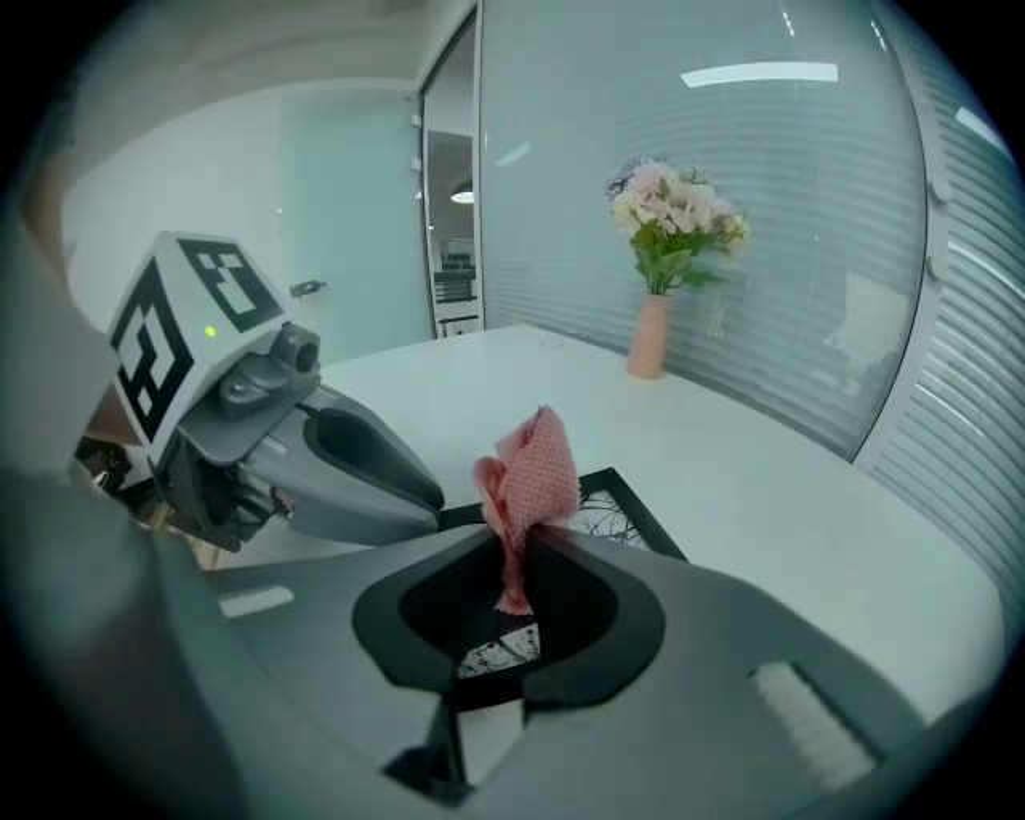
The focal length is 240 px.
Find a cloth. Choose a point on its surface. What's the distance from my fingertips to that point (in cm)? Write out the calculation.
Where the fingertips would meet: at (500, 516), depth ≈ 10.7 cm
Cloth: at (532, 486), depth ≈ 10.4 cm
Forward = object depth − fingertip depth = 10.4 − 10.7 = -0.3 cm
Right of the fingertips ≈ 1.4 cm
Down from the fingertips ≈ -1.6 cm
Distance = √(forward² + right² + down²) = √((-0.3)² + 1.4² + (-1.6)²) = 2.1 cm
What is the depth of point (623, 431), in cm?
24.3
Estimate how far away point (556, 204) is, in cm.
48.5
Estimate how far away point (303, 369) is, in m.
0.111
